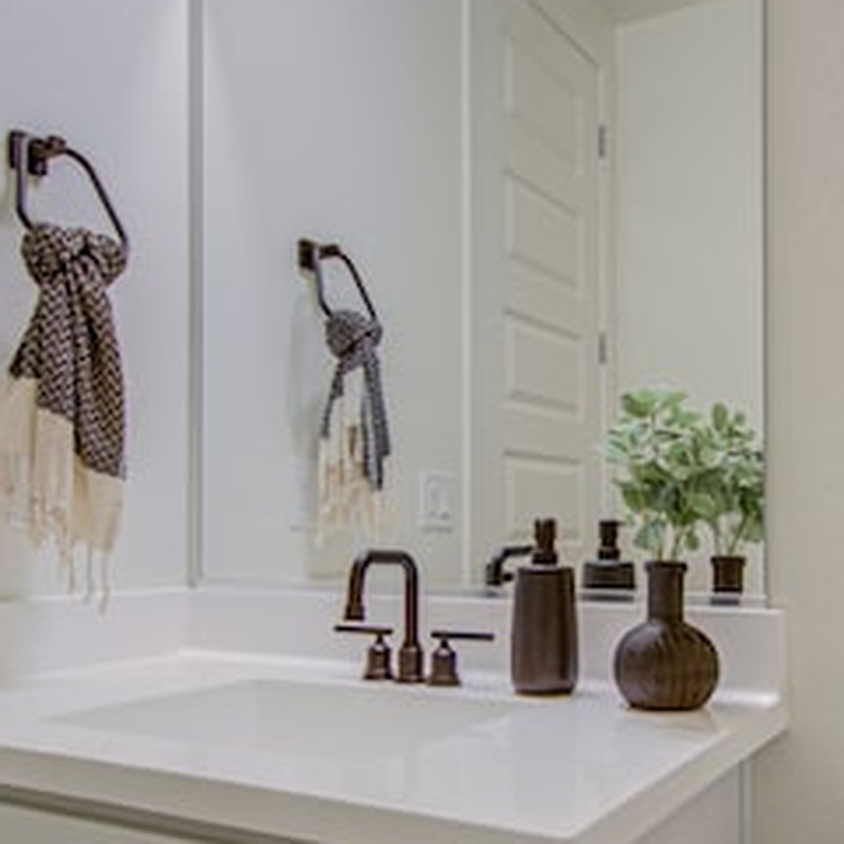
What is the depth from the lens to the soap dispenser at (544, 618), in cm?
119.2
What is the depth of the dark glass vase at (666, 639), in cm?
107.9
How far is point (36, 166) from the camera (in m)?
1.334
